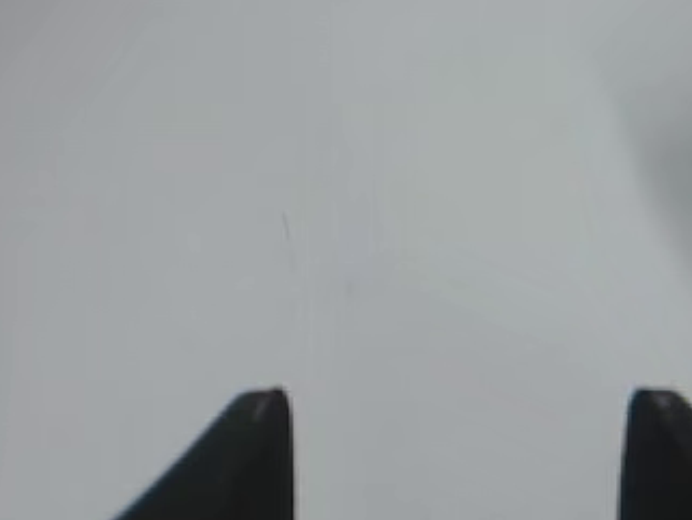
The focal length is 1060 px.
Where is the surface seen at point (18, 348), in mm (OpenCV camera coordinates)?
(-134, 35, 455)

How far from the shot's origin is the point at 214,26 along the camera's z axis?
1.929 feet

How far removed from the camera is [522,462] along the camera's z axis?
39.9cm

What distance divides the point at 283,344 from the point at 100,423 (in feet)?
0.25

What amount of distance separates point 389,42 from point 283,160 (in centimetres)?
10.3

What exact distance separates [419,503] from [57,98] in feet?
0.97

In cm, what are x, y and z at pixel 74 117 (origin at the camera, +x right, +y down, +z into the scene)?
(-13.7, -7.3, 54.7)

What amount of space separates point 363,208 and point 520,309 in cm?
9.1

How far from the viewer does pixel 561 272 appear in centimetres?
45.6

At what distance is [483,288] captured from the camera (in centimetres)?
45.5

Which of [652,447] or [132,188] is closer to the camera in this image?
[652,447]

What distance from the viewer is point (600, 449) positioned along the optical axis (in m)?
0.40

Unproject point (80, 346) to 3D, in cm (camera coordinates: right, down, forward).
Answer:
(-10.8, 3.5, 45.3)

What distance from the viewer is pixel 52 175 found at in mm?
520

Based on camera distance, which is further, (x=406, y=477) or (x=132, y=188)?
(x=132, y=188)

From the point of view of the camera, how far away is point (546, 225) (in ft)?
1.55

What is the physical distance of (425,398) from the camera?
1.384 ft

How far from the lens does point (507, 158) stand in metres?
0.50

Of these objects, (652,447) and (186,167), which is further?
(186,167)

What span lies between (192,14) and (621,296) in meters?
0.30

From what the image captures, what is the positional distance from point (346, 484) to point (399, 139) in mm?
186

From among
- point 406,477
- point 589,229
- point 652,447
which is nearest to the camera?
point 652,447

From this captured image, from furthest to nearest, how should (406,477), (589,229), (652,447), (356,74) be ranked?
(356,74) → (589,229) → (406,477) → (652,447)
